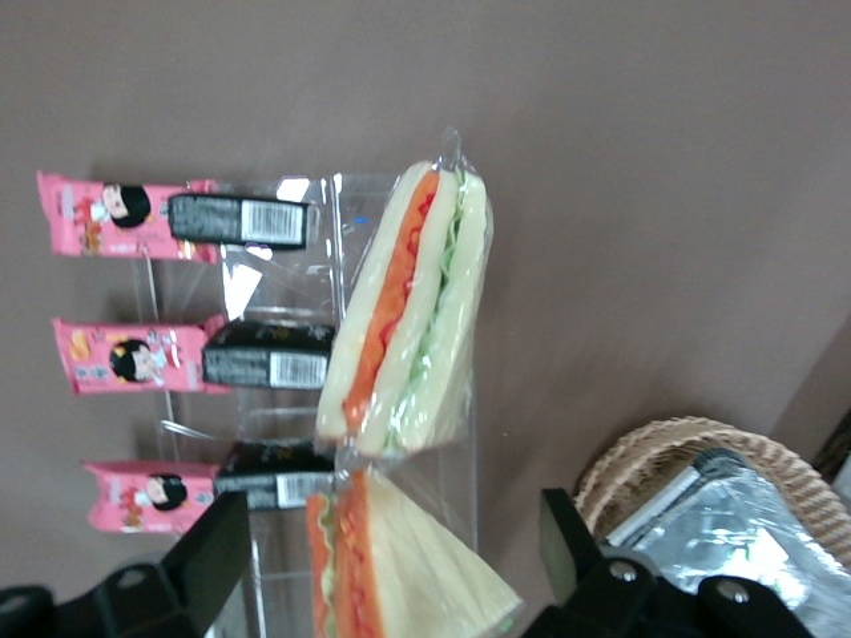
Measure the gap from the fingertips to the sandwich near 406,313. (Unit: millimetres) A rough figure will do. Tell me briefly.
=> Roughly 85 mm.
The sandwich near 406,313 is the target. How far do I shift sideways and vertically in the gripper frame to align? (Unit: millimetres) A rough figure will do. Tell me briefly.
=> Go 1 mm to the left and 47 mm up.
